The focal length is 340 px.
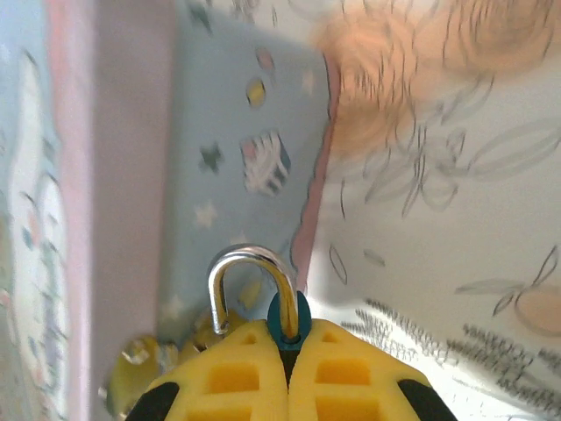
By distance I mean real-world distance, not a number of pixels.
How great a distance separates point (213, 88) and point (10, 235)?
81 millimetres

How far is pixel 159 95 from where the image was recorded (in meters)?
0.065

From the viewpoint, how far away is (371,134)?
101 millimetres

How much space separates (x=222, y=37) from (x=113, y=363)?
0.242 ft

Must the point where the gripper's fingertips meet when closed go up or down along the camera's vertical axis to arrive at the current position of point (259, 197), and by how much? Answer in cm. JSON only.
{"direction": "up", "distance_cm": 3.9}

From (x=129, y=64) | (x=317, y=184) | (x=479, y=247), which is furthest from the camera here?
(x=317, y=184)

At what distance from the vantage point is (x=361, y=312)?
109 millimetres

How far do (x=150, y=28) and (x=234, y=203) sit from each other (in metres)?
0.042

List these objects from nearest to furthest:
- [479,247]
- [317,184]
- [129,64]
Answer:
[129,64] → [479,247] → [317,184]

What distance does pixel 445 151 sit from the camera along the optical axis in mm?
88

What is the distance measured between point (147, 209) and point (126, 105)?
20 millimetres

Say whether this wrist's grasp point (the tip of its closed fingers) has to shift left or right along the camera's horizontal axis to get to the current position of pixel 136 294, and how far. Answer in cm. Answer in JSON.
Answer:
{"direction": "left", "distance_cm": 3.2}

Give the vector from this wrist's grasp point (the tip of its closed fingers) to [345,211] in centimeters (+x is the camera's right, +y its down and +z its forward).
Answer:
(1.9, -3.5, 1.6)

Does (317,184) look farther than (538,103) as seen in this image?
Yes

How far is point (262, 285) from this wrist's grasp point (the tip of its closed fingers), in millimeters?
17

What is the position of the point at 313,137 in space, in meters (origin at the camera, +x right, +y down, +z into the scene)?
(0.009, -0.022, 0.103)

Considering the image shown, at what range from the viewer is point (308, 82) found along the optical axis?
9.7 cm

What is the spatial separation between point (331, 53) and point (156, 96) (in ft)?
0.214

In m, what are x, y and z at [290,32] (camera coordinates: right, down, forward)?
(0.003, -0.062, 0.119)

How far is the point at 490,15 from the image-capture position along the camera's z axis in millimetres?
79

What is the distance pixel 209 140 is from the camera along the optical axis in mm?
76

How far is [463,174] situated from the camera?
0.280ft

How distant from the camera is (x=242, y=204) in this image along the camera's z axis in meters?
0.089

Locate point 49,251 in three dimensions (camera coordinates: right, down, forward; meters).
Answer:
(-0.053, 0.009, 0.076)

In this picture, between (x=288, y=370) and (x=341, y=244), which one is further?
(x=341, y=244)

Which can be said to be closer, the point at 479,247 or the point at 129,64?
the point at 129,64
